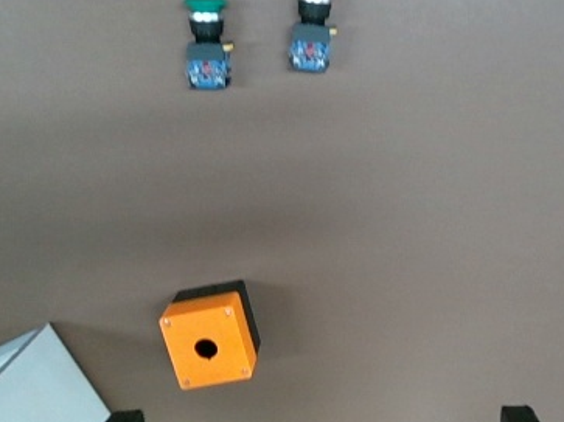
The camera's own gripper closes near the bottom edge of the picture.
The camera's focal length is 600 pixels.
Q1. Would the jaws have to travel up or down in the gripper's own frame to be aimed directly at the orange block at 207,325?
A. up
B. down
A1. B

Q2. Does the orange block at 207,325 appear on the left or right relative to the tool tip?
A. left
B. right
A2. A

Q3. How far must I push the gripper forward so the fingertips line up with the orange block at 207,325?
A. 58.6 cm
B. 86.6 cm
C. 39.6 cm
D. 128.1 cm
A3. C

